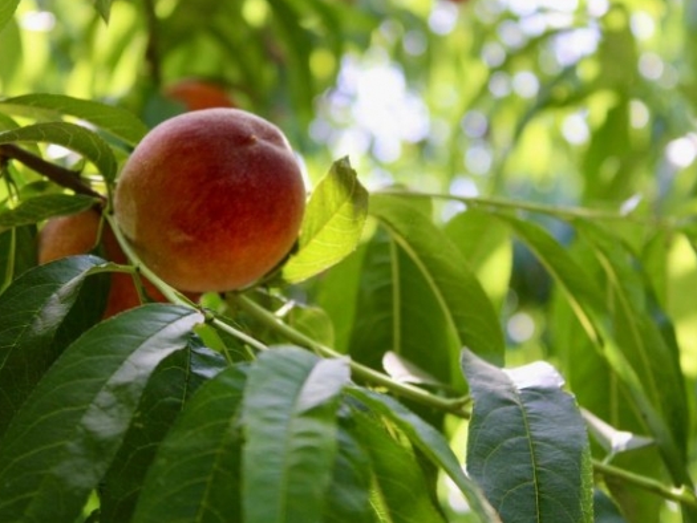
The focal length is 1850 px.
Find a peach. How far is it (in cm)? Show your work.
Pixel: (211, 199)
Edge pixels: (129, 239), (296, 158)
Span in pixels = sqrt((296 - 129)**2 + (239 - 158)**2) = 186 px
True span ~ 6.6 cm
Distance = focal length * true span / span in pixels = 1850 * 6.6 / 186 = 65.6 cm
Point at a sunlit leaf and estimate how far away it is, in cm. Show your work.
Pixel: (329, 223)
Edge pixels: (299, 282), (353, 170)
Span in pixels = sqrt((353 - 299)**2 + (282 - 170)**2) = 124 px
True span ~ 4.6 cm
Distance = focal length * true span / span in pixels = 1850 * 4.6 / 124 = 68.6 cm
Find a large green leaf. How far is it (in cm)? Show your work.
Pixel: (602, 336)
Edge pixels: (511, 217), (689, 482)
Span in pixels = sqrt((689 - 511)**2 + (482 - 217)**2) = 319 px
True span ~ 13.2 cm
Distance = focal length * true span / span in pixels = 1850 * 13.2 / 319 = 76.6 cm
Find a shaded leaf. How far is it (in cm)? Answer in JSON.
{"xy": [73, 109], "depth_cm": 69.3}
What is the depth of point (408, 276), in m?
0.783
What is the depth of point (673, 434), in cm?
73.0
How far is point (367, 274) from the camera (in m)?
0.790
